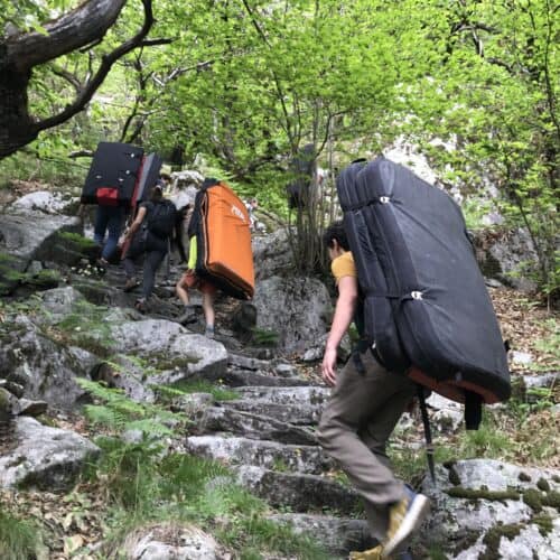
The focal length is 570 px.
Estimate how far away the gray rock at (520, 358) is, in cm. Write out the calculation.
Edges: (509, 356), (533, 360)
True span ~ 33.6 cm
Apparent span = sqrt((533 - 509)**2 + (360 - 356)**2) = 24 px
Depth = focal length * true span / apparent span = 570 * 33.6 / 24 = 798.0 cm
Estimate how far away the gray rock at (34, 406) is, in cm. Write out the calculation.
Edges: (18, 404), (47, 407)
True span ~ 21.2 cm
Apparent span = sqrt((47 - 18)**2 + (407 - 404)**2) = 29 px
Depth = focal length * true span / apparent span = 570 * 21.2 / 29 = 416.7 cm
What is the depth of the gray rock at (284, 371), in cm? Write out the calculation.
Edges: (274, 369), (297, 371)
True span ~ 33.4 cm
Apparent span = sqrt((297 - 274)**2 + (371 - 369)**2) = 23 px
Depth = focal length * true span / apparent span = 570 * 33.4 / 23 = 827.7 cm
